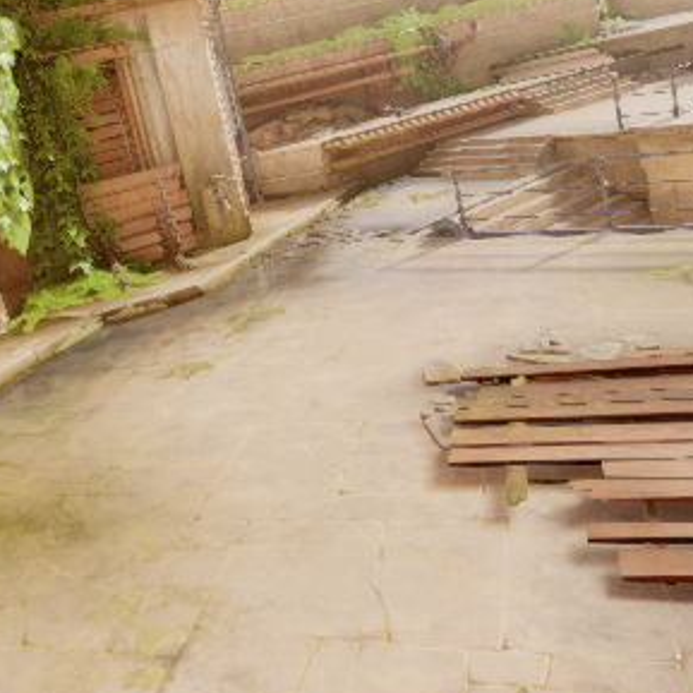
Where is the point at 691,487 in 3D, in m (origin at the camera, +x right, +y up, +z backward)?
(2.03, -0.79, -5.11)

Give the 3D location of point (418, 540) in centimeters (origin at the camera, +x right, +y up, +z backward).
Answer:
(42, -119, -523)

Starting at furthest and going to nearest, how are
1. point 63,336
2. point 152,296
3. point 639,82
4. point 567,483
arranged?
point 639,82 > point 152,296 > point 63,336 > point 567,483

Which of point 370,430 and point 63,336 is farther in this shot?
point 63,336

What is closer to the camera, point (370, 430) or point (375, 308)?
point (370, 430)

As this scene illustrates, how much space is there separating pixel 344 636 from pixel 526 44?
20258mm

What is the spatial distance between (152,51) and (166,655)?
10.5 meters

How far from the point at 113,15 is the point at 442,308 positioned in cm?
762

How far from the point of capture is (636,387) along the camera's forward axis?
6353 mm

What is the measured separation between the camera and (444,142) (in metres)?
17.3

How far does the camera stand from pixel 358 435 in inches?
261

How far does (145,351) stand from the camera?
9.51 m

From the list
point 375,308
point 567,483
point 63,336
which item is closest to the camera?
point 567,483

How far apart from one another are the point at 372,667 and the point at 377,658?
7 centimetres

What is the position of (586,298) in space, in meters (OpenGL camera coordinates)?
(2.48, 0.58, -8.55)

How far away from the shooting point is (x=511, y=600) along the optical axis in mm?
4629

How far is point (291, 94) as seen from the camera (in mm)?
18502

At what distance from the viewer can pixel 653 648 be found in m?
4.20

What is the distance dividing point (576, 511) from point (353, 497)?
4.87ft

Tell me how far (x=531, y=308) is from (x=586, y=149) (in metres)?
7.76

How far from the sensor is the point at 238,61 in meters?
18.4

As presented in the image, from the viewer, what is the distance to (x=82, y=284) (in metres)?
11.9
